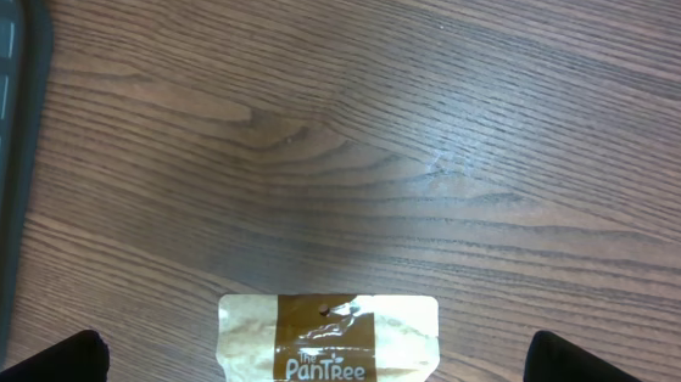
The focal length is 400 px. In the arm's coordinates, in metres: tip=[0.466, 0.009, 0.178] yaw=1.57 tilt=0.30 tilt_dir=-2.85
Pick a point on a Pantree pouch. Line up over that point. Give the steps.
Pantree pouch: at (328, 357)
Going straight down, the gripper lands at: (332, 219)
Gap right in the picture ≈ 0.000 m
Gap up in the picture ≈ -0.092 m
Picture right, in the arm's axes = (cos(yaw), sin(yaw)) = (cos(1.57), sin(1.57)) = (0.001, 1.000)
Picture up, in the arm's axes = (-sin(yaw), cos(yaw)) = (-1.000, 0.001)
Move = gap right × picture right + gap up × picture up = 0.000 × (0.001, 1.000) + (-0.092) × (-1.000, 0.001) = (0.092, 0.000) m
New position = tip + move = (0.466, 0.009) + (0.092, 0.000) = (0.558, 0.009) m
Distance to move = √(0.092² + 0.000²) = 0.092 m
Lined up before the move (within 0.02 m)? 0.092 ≥ 0.02, so no
